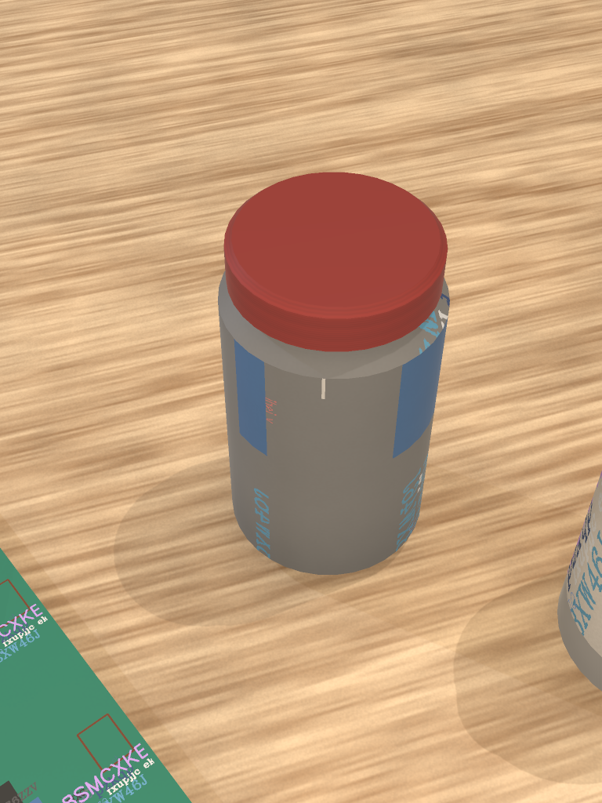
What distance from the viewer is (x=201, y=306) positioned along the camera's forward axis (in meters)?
0.420

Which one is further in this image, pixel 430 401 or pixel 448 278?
pixel 448 278

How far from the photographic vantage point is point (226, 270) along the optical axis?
27.0 centimetres

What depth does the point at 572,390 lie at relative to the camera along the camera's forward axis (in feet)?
1.283

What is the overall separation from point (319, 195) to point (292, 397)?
0.053 meters

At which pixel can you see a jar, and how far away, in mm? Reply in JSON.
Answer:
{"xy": [331, 366], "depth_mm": 266}

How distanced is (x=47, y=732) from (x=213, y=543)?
0.273 feet

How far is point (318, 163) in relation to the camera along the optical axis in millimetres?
481

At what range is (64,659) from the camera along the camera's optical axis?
0.300m

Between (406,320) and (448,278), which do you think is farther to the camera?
(448,278)

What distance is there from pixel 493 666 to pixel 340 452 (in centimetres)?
8.5

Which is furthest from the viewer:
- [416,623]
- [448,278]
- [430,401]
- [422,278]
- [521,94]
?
[521,94]

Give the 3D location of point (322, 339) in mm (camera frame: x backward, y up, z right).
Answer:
(-260, 15, 5)

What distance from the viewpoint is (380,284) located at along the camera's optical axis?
25.9cm

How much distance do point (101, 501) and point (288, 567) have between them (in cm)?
6.9

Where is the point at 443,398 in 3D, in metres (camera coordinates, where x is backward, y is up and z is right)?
(-0.388, 0.001, 0.051)

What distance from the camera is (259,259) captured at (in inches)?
10.43

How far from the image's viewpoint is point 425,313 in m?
0.267
